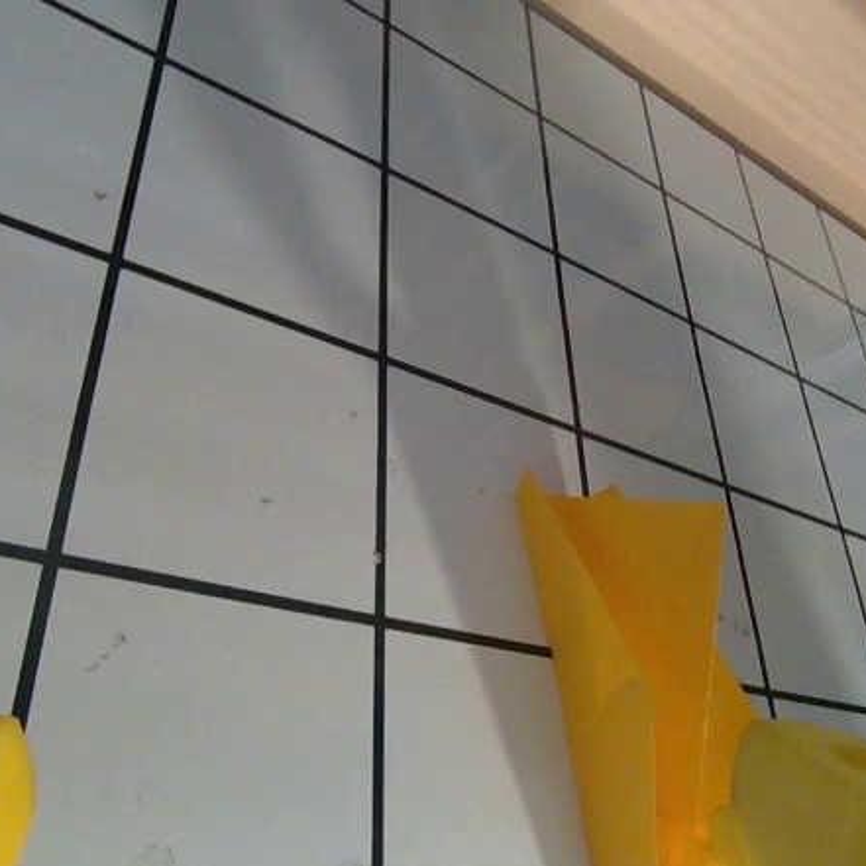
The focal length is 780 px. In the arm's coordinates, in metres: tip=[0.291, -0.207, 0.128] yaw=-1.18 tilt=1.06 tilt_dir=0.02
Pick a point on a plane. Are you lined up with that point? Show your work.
Plane: pixel (639, 649)
Where the gripper would land if it went straight down: (101, 818)
Offset right in the picture ≈ 0.169 m
Offset up in the picture ≈ 0.060 m
Picture right, in the arm's axes = (cos(yaw), sin(yaw)) = (cos(-1.18), sin(-1.18)) = (0.381, -0.925)
Picture up, in the arm's axes = (-sin(yaw), cos(yaw)) = (0.925, 0.381)
Move = offset right · picture right + offset up · picture up = 0.169 · (0.381, -0.925) + 0.060 · (0.925, 0.381) = (0.120, -0.133) m
Target = tip + move = (0.291, -0.207) + (0.120, -0.133) = (0.411, -0.340) m
Length of the move = √(0.120² + (-0.133)²) = 0.179 m
Lined up (within 0.02 m)? 0.179 ≥ 0.02, so no
